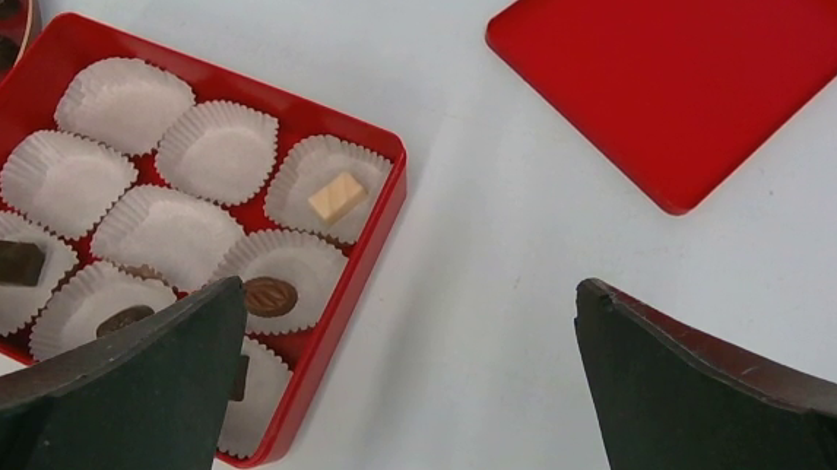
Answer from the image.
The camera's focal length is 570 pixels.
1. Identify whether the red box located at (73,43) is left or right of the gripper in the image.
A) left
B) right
A) left
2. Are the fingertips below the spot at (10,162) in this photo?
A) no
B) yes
B) yes
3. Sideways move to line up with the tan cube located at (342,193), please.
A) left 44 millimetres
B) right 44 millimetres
A) left 44 millimetres
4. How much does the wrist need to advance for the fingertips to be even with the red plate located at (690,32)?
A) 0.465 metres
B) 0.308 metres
B) 0.308 metres
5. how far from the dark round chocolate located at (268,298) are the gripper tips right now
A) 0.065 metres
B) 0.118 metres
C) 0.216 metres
C) 0.216 metres
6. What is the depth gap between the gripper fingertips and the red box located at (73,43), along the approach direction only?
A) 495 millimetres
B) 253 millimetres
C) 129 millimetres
B) 253 millimetres
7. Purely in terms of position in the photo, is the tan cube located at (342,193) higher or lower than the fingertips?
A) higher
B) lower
A) higher
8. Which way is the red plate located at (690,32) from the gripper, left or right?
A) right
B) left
A) right
